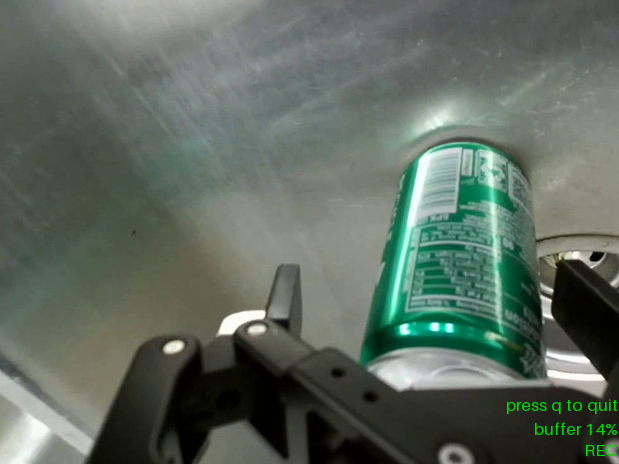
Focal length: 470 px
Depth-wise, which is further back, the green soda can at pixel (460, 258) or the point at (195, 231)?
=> point at (195, 231)
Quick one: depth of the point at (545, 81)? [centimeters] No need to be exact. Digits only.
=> 16
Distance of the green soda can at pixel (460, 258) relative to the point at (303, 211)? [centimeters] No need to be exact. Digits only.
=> 10
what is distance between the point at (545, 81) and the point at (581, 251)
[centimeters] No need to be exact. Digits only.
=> 10
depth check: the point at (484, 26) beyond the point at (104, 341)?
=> no
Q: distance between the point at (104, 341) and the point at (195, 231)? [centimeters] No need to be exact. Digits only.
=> 7
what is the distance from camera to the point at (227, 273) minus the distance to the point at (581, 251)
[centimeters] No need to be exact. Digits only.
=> 3
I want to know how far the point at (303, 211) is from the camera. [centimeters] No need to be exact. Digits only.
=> 23
